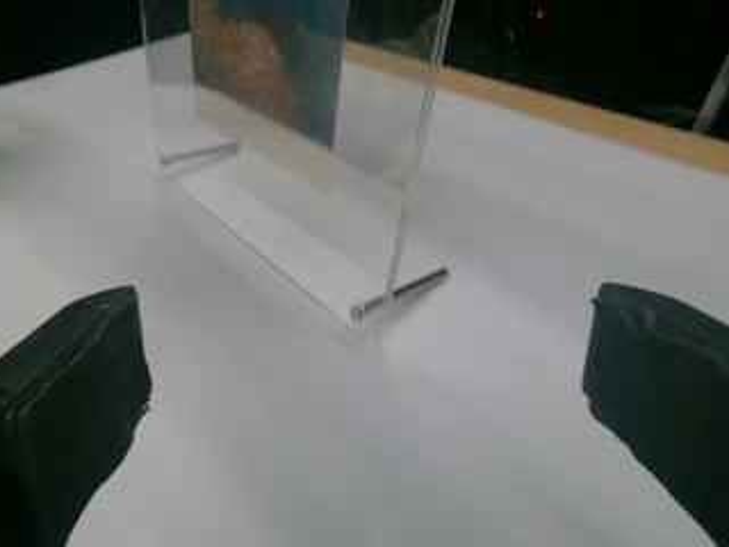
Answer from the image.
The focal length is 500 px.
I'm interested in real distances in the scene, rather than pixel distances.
[request] What is the distance between the point at (x=317, y=30) and the point at (x=48, y=147), measured point to point? Write numbers in words.
[reply] Thirty-two centimetres.
[request] In terms of distance from the camera, does the point at (x=317, y=30) exceed the point at (x=46, y=331)?
[reply] Yes.
[request] depth of the point at (x=48, y=147)
Write numbers in words.
[reply] Forty-one centimetres.
[request] how far away is the point at (x=60, y=461) from the camera in this shot
Write numbers in words.
[reply] Six centimetres.
[request] Checking: how far is the point at (x=51, y=361) from my camera right now? Write numbers in words.
[reply] Six centimetres.
